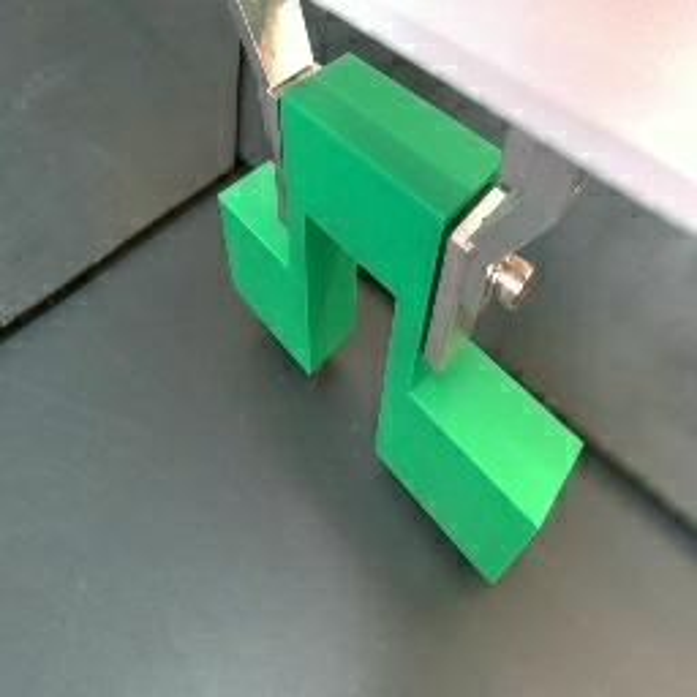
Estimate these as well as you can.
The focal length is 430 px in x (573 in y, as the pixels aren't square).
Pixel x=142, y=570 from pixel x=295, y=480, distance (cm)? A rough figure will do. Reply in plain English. Roughly 7 cm in a straight line.
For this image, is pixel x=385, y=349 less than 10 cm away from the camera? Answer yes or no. no
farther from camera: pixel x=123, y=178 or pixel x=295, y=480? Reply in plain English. Pixel x=123, y=178, it's more distant.
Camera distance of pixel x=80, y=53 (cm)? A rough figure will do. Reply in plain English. The camera is 25 cm from pixel x=80, y=53.
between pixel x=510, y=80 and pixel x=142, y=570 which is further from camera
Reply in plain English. Looks like pixel x=142, y=570.
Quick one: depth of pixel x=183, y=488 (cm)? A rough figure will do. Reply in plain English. Pixel x=183, y=488 sits about 19 cm away.
